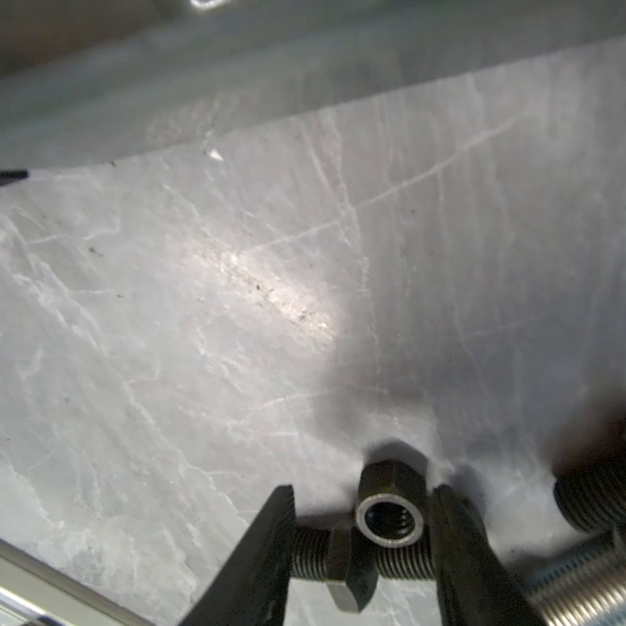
Sorting the silver screw @ column 593, row 588 and the black nut @ column 390, row 518 by pixel x in descending order, which comes first, the silver screw @ column 593, row 588 or the black nut @ column 390, row 518?
the silver screw
Suppose I mirror this picture across its horizontal axis. Would the silver screw @ column 593, row 588 then appear on the left or right?
right
